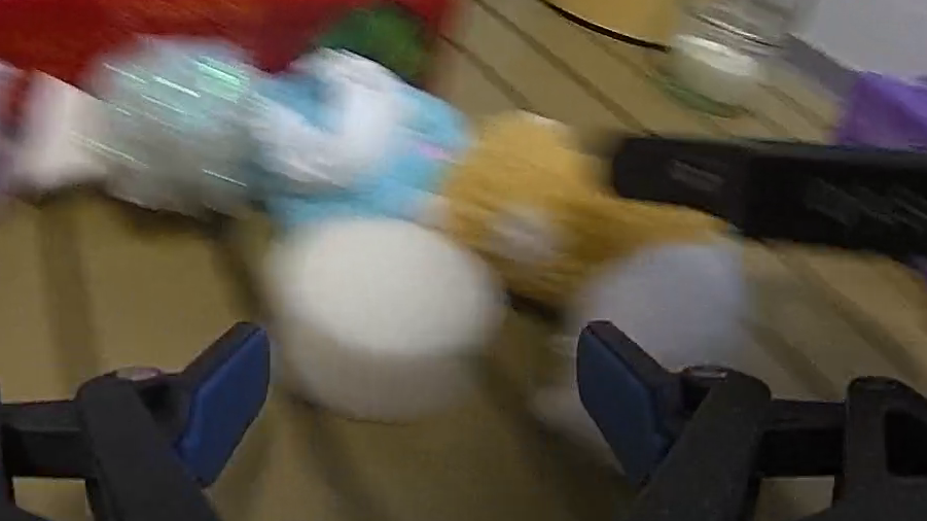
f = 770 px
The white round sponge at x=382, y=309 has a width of 6.2 cm.
